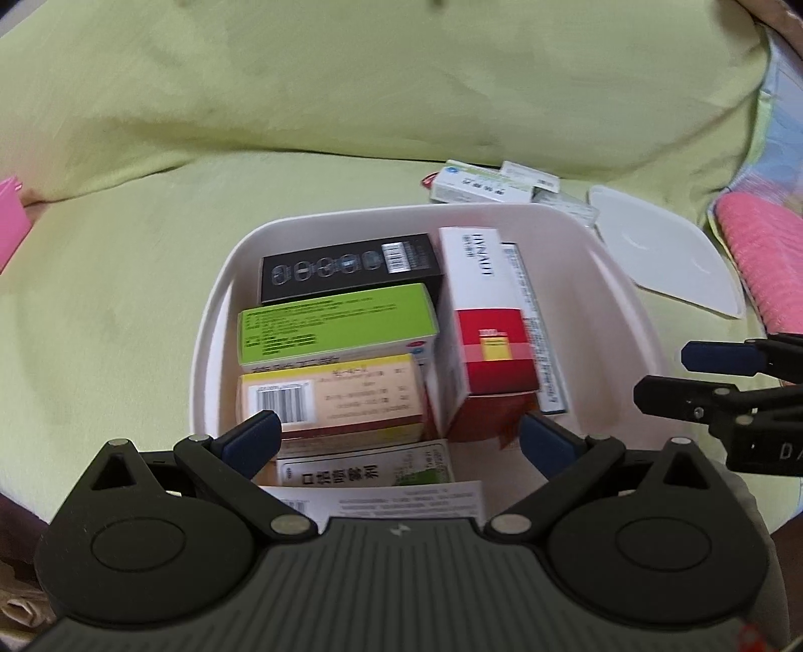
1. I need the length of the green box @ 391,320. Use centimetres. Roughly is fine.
12 cm
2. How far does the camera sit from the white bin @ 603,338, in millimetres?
257 mm
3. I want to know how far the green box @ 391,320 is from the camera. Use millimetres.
225 mm
